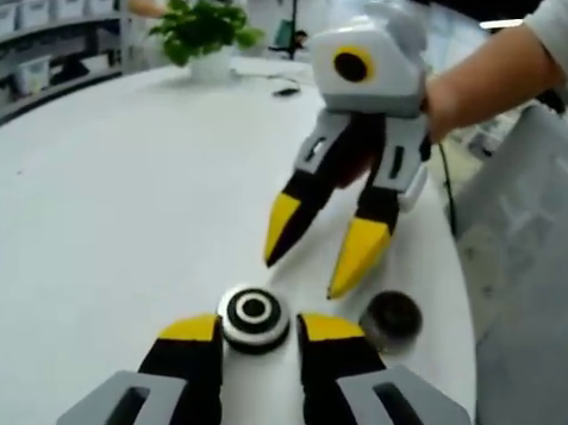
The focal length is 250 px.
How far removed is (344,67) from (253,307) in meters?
0.155

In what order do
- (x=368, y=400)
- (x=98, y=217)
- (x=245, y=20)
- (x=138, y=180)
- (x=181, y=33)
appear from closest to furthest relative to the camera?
(x=368, y=400) < (x=98, y=217) < (x=138, y=180) < (x=181, y=33) < (x=245, y=20)

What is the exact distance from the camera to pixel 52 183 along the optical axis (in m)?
0.223

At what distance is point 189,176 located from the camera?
0.267 metres

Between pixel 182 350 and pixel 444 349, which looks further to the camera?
pixel 444 349

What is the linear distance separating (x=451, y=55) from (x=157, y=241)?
17.649ft

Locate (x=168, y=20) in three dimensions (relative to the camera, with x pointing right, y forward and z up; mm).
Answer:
(-326, 531, 568)

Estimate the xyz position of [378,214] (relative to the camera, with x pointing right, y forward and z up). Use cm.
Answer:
(5.4, 13.7, -0.2)

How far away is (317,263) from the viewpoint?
7.59 inches

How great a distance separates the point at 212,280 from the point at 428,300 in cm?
16.8

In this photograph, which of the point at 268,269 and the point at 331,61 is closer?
the point at 331,61

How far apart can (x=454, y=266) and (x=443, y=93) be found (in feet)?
0.539

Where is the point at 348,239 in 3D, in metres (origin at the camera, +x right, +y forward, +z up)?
(0.036, 0.139, -0.015)

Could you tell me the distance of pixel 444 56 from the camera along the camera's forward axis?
10.999 feet

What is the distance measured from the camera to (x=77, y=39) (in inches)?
55.31

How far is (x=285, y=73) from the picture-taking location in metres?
0.976

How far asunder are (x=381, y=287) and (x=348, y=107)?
0.454ft

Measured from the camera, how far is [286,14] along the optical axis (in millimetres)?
3459

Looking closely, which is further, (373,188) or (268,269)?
(268,269)

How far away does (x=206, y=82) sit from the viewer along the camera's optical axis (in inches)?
27.86

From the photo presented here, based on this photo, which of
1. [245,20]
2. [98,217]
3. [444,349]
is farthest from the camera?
[245,20]

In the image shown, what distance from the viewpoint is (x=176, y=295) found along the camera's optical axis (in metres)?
0.153

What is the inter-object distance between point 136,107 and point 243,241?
0.486 meters
